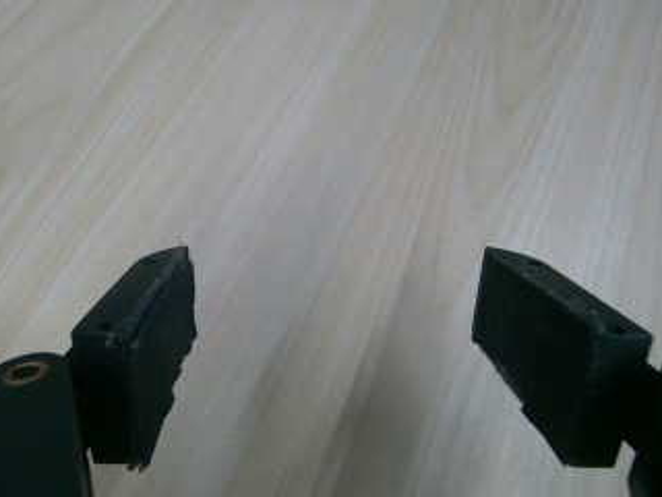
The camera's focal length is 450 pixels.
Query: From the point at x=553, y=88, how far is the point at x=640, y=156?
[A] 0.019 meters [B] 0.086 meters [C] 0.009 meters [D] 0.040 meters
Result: [D]
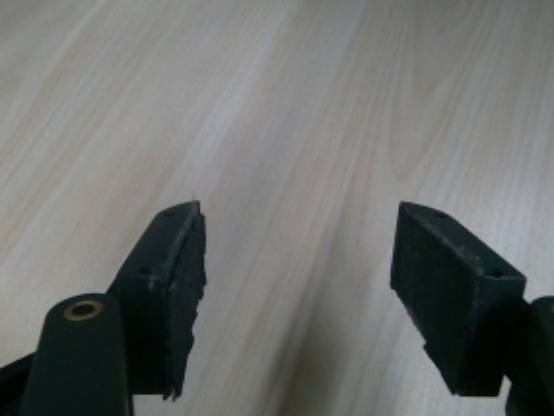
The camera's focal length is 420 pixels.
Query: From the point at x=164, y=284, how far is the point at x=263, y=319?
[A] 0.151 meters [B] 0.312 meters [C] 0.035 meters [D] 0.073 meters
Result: [D]
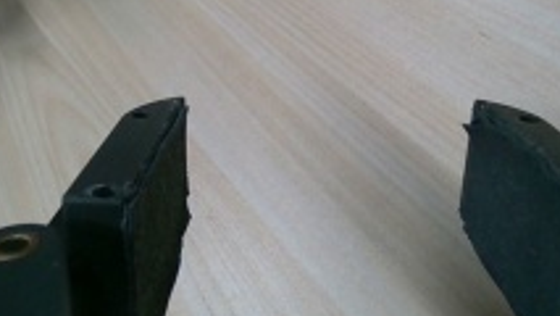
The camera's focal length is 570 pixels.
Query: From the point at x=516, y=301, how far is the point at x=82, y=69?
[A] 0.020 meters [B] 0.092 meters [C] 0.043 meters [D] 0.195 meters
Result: [D]
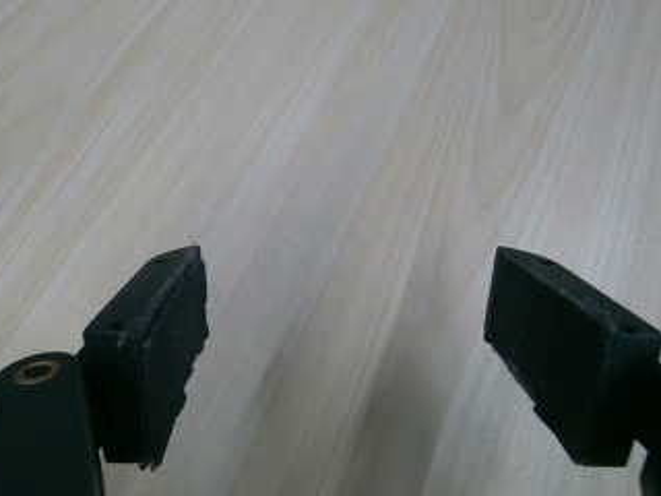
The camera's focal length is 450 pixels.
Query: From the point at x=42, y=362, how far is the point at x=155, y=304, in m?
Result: 0.019 meters.
